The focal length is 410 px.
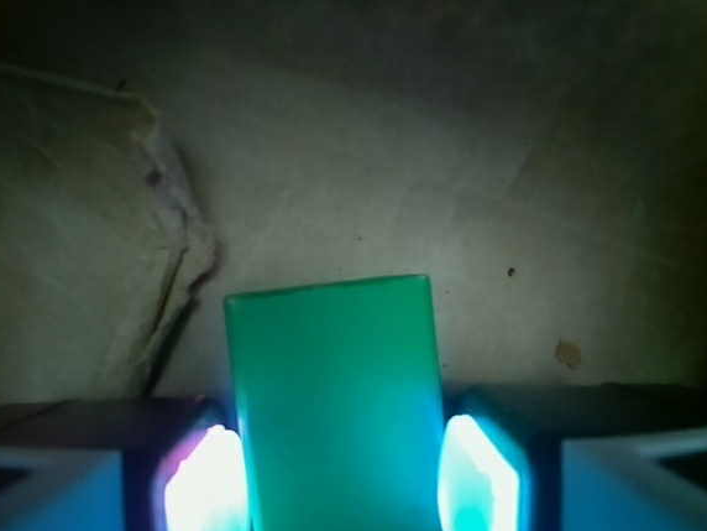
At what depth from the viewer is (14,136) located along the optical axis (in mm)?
59

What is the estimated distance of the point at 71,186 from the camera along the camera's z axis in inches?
2.39

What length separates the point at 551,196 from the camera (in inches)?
3.14

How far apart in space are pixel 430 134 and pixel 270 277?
0.038 metres

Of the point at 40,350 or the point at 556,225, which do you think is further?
the point at 556,225

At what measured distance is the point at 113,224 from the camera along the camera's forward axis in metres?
0.062

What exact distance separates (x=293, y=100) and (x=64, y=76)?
1.47 inches

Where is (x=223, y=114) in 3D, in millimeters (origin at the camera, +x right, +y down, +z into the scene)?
(-22, -25, 67)

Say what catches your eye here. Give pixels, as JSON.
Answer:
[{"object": "green block", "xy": [335, 414]}]

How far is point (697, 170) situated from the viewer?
7.9cm

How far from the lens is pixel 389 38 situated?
6.6 cm

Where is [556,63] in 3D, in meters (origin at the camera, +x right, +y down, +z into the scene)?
(0.033, -0.033, 0.067)

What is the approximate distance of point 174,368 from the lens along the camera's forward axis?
6.4 cm

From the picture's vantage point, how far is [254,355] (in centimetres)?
6.0

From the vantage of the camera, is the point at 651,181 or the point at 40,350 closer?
the point at 40,350

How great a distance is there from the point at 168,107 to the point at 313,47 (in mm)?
26
